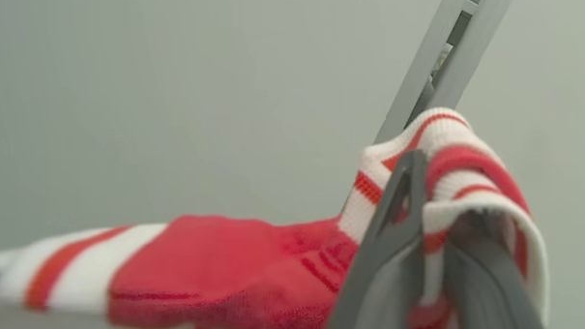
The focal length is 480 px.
What's the camera's distance to the spot at pixel [17, 35]? Reply in plain English.
Roughly 61.3 centimeters.
Please report the distance between the lens and the spot at pixel [346, 81]. Reply in plain English.
It's 63.3 centimeters away.
How far is the spot at pixel [17, 35] away from the spot at pixel [561, 209]? Reply in plain English.
Somewhere around 77.9 centimeters.
distance camera the spot at pixel [25, 193]
Reply in plain English.
Around 69.5 centimeters.
I want to know how far the spot at pixel [561, 209] is from the camera. Reply in plain English.
It's roughly 70.5 centimeters from the lens.
